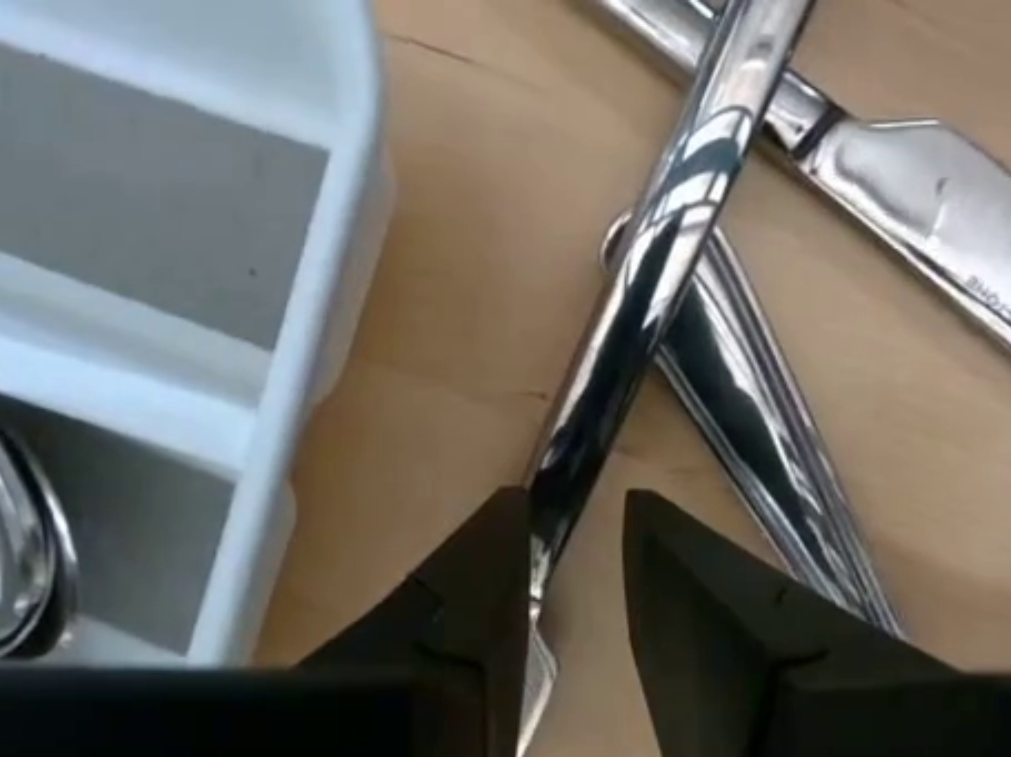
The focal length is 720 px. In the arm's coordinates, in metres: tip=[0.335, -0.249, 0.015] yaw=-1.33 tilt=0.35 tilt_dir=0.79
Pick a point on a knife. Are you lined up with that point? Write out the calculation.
Knife: pixel (1007, 234)
Spot straight below the gripper: (591, 508)
Offset right in the picture ≈ 0.064 m
Offset up in the picture ≈ 0.044 m
Picture right, in the arm's axes = (cos(yaw), sin(yaw)) = (cos(-1.33), sin(-1.33)) = (0.238, -0.971)
Picture up, in the arm's axes = (-sin(yaw), cos(yaw)) = (0.971, 0.238)
Move = offset right · picture right + offset up · picture up = 0.064 · (0.238, -0.971) + 0.044 · (0.971, 0.238) = (0.058, -0.052) m
Target = tip + move = (0.335, -0.249) + (0.058, -0.052) = (0.393, -0.301) m
Length of the move = √(0.058² + (-0.052)²) = 0.078 m
Lined up (within 0.02 m)? 0.078 ≥ 0.02, so no
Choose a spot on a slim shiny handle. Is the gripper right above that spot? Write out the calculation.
Slim shiny handle: pixel (561, 480)
Spot straight below the gripper: (591, 508)
Offset right in the picture ≈ -0.004 m
Offset up in the picture ≈ 0.004 m
Picture right, in the arm's axes = (cos(yaw), sin(yaw)) = (cos(-1.33), sin(-1.33)) = (0.238, -0.971)
Picture up, in the arm's axes = (-sin(yaw), cos(yaw)) = (0.971, 0.238)
Move = offset right · picture right + offset up · picture up = -0.004 · (0.238, -0.971) + 0.004 · (0.971, 0.238) = (0.003, 0.005) m
Target = tip + move = (0.335, -0.249) + (0.003, 0.005) = (0.338, -0.244) m
Length of the move = √(0.003² + 0.005²) = 0.006 m
Lined up (within 0.02 m)? 0.006 < 0.02, so yes
